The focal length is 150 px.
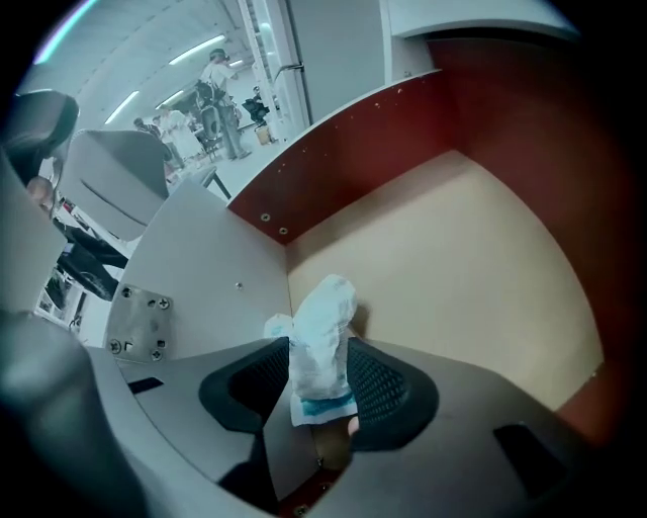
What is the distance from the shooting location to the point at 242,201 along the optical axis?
0.165 metres

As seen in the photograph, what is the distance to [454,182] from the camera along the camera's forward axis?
121mm

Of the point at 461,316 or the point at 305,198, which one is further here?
the point at 305,198

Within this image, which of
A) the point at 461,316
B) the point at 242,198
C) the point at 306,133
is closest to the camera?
the point at 461,316

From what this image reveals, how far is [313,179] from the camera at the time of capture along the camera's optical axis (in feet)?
0.531

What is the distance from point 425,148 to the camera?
138mm

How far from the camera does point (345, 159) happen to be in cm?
14.8

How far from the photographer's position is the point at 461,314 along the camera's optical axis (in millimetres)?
93

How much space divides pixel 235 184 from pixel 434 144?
5.574 ft

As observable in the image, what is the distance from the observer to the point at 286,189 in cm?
16.6

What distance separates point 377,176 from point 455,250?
0.398ft

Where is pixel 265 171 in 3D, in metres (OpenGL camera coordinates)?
(-0.060, 0.097, -0.144)

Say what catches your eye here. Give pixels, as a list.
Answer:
- brown wooden floor (455,263)

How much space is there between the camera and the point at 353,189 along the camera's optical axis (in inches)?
7.03

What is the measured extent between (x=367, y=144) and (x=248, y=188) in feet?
0.460

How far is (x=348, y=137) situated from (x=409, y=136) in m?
0.074

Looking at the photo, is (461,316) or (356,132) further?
(356,132)

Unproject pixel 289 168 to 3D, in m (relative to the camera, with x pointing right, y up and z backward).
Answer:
(-0.035, 0.101, -0.147)
